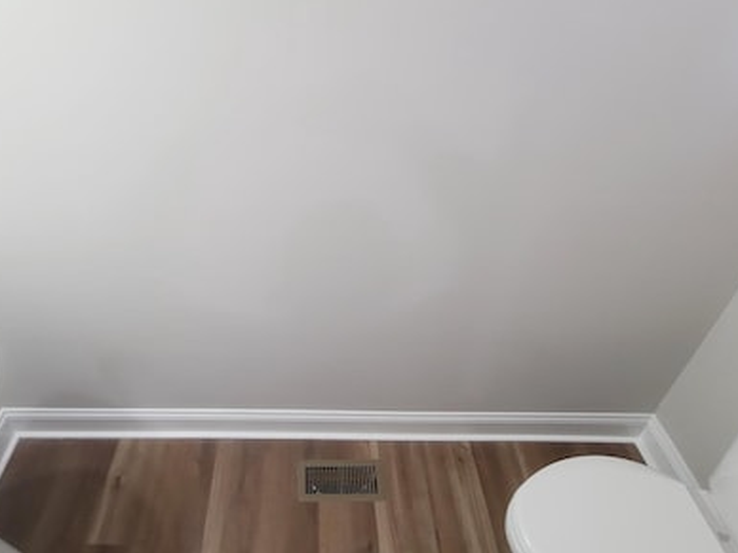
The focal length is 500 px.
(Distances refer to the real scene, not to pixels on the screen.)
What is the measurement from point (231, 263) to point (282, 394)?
544 millimetres

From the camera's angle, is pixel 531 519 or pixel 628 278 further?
pixel 628 278

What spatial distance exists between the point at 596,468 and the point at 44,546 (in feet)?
4.86

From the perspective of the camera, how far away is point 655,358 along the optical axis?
1.66 metres

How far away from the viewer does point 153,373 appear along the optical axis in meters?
1.51

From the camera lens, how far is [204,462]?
1650 millimetres

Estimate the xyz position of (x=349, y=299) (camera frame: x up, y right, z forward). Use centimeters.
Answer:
(-5, -7, 139)

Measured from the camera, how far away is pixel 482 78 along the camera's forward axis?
1.02 meters

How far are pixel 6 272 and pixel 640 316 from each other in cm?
172

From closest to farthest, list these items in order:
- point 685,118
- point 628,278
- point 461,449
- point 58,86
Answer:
point 58,86 < point 685,118 < point 628,278 < point 461,449

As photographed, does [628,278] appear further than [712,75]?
Yes

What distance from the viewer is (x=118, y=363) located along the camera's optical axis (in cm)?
147

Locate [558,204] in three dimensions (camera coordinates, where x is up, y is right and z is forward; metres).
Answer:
(0.18, 0.44, 1.25)

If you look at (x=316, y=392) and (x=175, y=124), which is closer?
(x=175, y=124)

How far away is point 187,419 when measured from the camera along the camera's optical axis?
1.65 meters

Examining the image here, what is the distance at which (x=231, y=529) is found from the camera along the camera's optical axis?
1515 millimetres

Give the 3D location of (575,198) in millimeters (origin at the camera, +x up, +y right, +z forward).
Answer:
(193, 472, 1243)

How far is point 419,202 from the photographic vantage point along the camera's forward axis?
1205 mm

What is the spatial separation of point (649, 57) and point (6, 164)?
1373 millimetres

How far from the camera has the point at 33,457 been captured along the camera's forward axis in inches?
62.7

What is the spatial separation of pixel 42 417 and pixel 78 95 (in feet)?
3.77

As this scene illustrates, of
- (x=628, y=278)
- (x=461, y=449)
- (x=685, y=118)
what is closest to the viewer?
(x=685, y=118)

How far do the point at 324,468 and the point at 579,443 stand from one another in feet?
2.85
